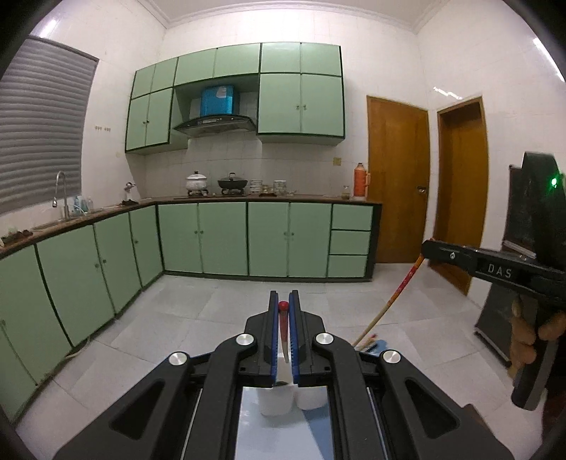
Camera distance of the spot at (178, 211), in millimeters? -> 1879
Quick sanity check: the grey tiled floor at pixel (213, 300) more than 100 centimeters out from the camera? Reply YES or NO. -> YES.
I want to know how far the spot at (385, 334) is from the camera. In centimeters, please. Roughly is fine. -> 126
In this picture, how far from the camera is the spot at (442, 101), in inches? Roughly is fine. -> 67
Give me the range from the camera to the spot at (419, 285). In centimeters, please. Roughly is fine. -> 190
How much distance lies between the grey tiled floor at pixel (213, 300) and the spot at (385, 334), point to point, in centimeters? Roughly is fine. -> 134
